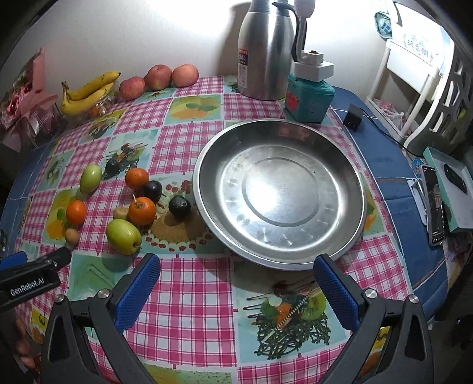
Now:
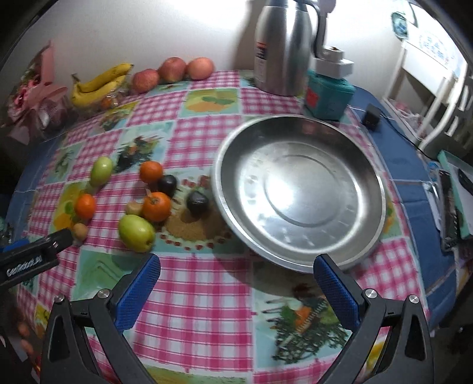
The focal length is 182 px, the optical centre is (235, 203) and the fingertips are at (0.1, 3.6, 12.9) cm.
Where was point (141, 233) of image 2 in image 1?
[128, 236]
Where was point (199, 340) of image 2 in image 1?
[184, 336]
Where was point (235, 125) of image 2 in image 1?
[217, 131]
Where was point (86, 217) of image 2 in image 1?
[77, 223]
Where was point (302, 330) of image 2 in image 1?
[283, 325]
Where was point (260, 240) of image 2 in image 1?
[239, 240]
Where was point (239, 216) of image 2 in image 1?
[219, 218]
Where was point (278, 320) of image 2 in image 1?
[259, 316]
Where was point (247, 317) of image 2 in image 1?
[229, 313]
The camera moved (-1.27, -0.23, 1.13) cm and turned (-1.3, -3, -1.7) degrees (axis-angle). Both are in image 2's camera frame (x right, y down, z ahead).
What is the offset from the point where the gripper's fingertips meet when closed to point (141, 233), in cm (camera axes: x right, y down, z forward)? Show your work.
Match in image 1: (128, 236)
Lens distortion: too large to triangulate
Depth by eye: about 17.2 cm
Right of the camera: about -10.0 cm
Down from the camera: about 3.2 cm
Offset = (right, down, depth) - fingertips = (-10.0, 3.2, 17.2) - (0.1, 3.6, 12.9) = (-10.1, -0.4, 4.3) cm
Would closing now pinch that exact spot? no
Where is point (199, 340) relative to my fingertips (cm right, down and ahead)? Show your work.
Match in image 1: (184, 336)
Lens distortion: significant, but it mostly cancels in the depth
With the camera's turn undone = (184, 336) rotated by (1.3, 3, 1.7) degrees = (191, 327)
Shift in y = 327 - 340 = -13 px
Pixels from centre = 327 - 203 = 124 px
Depth = (focal length * move down - pixels from centre * move ahead) / shift = (182 * (-0.23) - 124 * 1.13) / (-13) = (-41.86 - 140.12) / (-13) = -181.98 / (-13) = 14.0 cm
Right of the camera: about -3.6 cm
Down from the camera: about 13.6 cm
Offset = (right, down, depth) - fingertips = (-3.6, 13.6, 14.0) - (0.1, 3.6, 12.9) = (-3.7, 10.0, 1.1) cm
Would closing now pinch that exact spot? no
